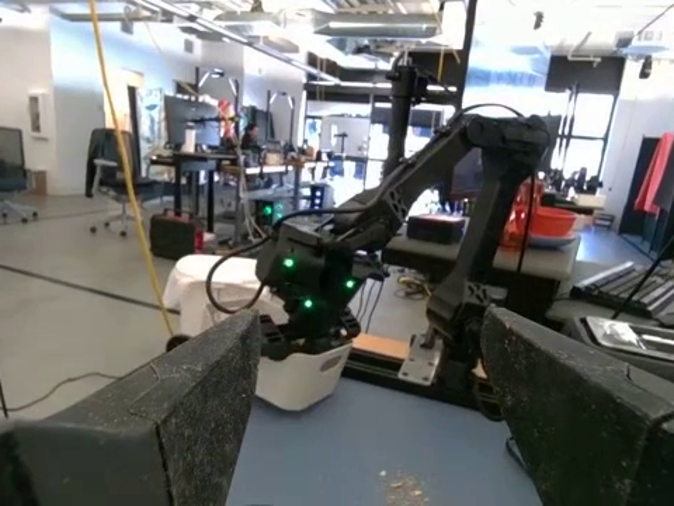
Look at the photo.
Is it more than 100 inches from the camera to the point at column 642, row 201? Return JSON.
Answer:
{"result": true}
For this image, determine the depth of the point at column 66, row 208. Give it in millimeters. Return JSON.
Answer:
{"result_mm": 5402}
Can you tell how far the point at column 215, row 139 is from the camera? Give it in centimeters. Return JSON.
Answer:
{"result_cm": 433.2}
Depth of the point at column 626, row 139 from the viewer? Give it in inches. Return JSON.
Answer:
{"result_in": 204.2}
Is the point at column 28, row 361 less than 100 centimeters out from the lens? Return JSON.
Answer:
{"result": false}
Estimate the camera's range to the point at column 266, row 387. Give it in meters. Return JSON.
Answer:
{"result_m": 0.573}
